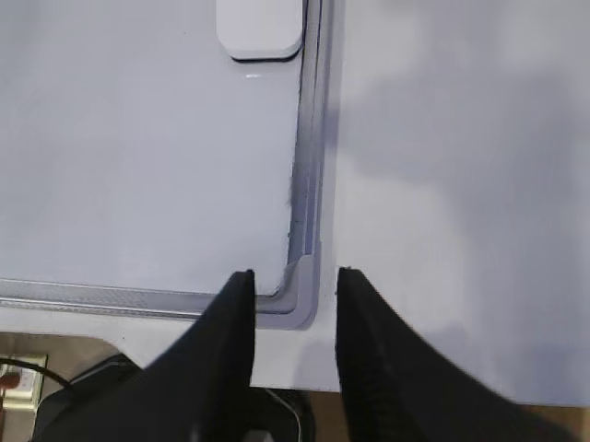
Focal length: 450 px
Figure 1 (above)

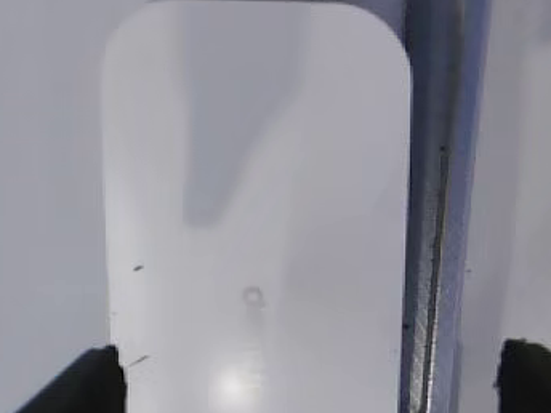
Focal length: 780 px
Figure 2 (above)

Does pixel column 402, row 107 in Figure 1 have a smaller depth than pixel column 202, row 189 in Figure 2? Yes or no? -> No.
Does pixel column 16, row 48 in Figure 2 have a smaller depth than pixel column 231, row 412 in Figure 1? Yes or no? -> No.
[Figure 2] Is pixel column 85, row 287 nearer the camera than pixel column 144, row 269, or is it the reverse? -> Pixel column 144, row 269.
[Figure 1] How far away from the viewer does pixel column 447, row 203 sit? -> 0.318 m.
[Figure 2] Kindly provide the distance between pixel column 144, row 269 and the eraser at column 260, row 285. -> 0.024 m.
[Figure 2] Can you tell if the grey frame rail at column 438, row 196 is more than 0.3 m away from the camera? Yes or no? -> No.
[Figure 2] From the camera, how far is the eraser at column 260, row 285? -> 0.163 m.
